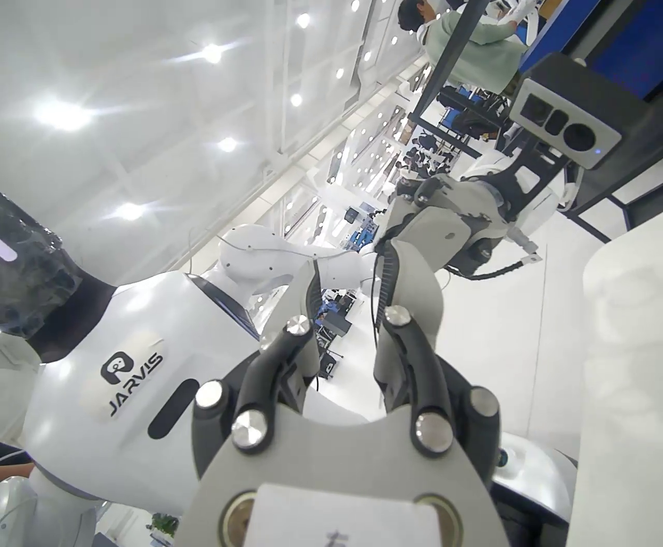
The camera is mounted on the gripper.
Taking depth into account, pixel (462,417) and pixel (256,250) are 411 mm apart.
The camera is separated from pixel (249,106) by 3905 mm.
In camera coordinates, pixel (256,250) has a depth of 432 mm.
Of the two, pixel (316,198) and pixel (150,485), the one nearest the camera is pixel (150,485).
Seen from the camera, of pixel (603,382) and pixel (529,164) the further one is pixel (603,382).
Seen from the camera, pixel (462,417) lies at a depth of 64 mm.
